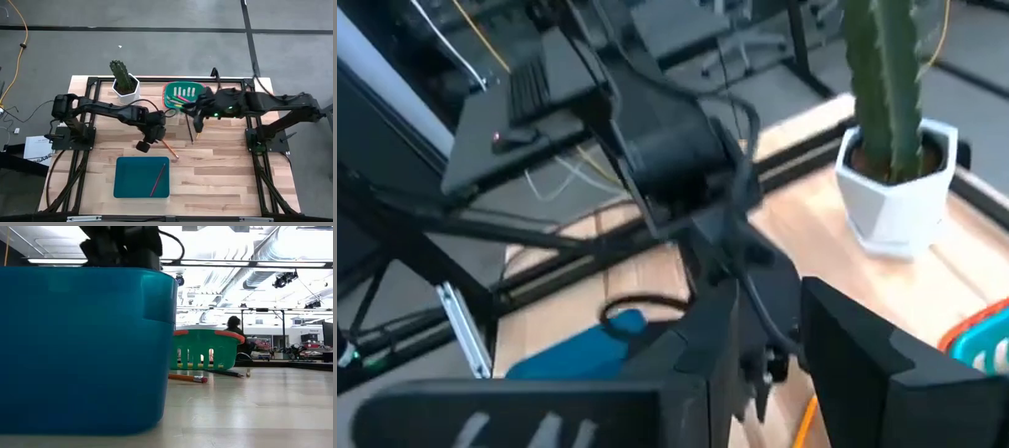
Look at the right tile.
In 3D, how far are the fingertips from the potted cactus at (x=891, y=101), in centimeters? 36 centimetres
